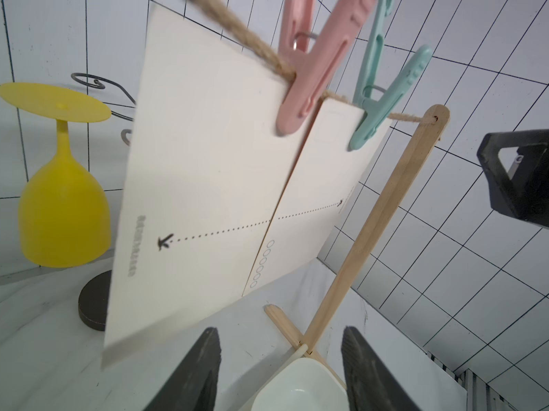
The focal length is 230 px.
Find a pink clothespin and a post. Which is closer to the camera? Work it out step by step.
Pink clothespin: at (316, 64), depth ≈ 8.4 cm
Post: at (428, 132), depth ≈ 27.7 cm
Compare the depths: 8.4 < 27.7
Closer: pink clothespin
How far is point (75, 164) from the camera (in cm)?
24.4
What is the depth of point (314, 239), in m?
0.219
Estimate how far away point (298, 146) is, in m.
0.121
